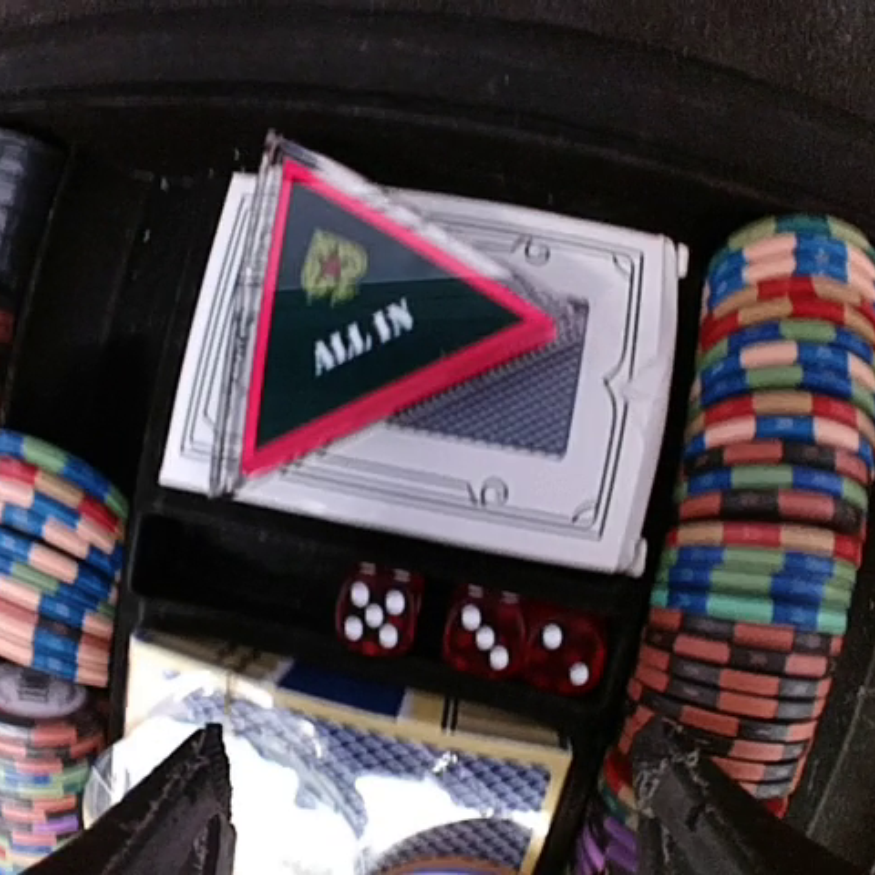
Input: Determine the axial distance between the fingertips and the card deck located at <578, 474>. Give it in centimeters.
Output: 2.9 centimeters.
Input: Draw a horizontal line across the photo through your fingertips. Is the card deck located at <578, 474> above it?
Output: Yes.
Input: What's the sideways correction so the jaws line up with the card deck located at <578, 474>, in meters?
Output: Right by 0.025 meters.
